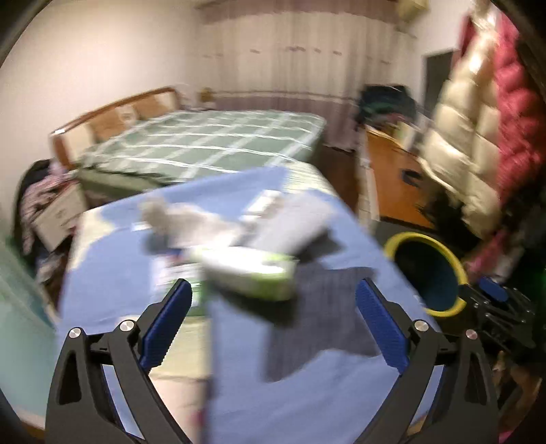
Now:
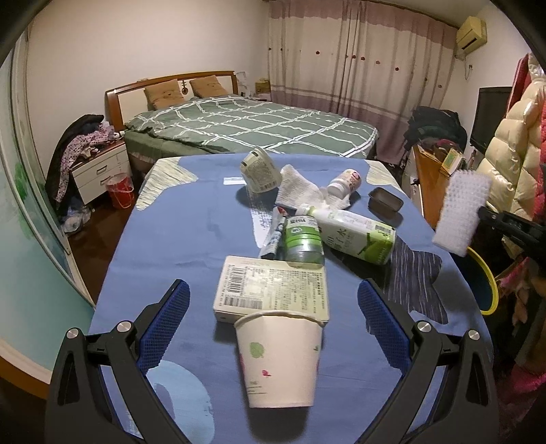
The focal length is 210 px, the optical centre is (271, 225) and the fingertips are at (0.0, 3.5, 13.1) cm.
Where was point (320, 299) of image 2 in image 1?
[198, 355]
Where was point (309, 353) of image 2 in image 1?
[180, 408]
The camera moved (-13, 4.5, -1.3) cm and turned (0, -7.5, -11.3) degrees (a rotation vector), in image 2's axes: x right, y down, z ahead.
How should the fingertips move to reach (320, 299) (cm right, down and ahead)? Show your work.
In image 1: (198, 355)
Lens distortion: too large to triangulate
Estimated depth ~ 20.8 cm
Right of the camera ~ 5.2 cm
Down from the camera ~ 7.8 cm
Offset = (right, down, depth) - fingertips = (5.2, 7.8, 20.8) - (0.0, 3.5, 13.1) = (5.2, 4.3, 7.7) cm
Is that point where the fingertips would close? no
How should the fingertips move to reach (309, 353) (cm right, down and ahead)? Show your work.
In image 1: (180, 408)
Lens distortion: too large to triangulate
Estimated depth ~ 14.9 cm
Right of the camera ~ 3.2 cm
Down from the camera ~ 10.6 cm
Offset = (right, down, depth) - fingertips = (3.2, 10.6, 14.9) - (0.0, 3.5, 13.1) = (3.2, 7.1, 1.8) cm
Is that point where the fingertips would close? no
